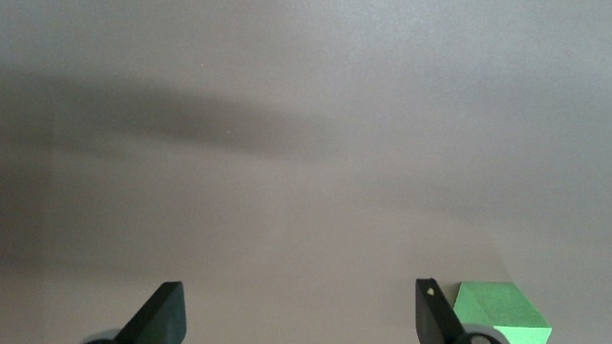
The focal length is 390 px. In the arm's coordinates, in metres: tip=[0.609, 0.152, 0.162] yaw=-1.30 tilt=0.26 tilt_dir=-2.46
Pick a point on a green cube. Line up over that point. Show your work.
Green cube: at (501, 312)
Spot straight below the gripper: (289, 145)
Gap right in the image ~ 0.189 m
Gap up in the image ~ -0.161 m
Image right, in the arm's axes = (cos(yaw), sin(yaw)) = (cos(-1.30), sin(-1.30)) = (0.267, -0.964)
Image up, in the arm's axes = (-sin(yaw), cos(yaw)) = (0.964, 0.267)
Move = gap right * image right + gap up * image up = 0.189 * (0.267, -0.964) + (-0.161) * (0.964, 0.267) = (-0.105, -0.225) m
New position = tip + move = (0.609, 0.152) + (-0.105, -0.225) = (0.504, -0.073) m
Distance to move = sqrt((-0.105)**2 + (-0.225)**2) = 0.248 m
Lined up to begin with (within 0.02 m)? 0.248 >= 0.02, so no
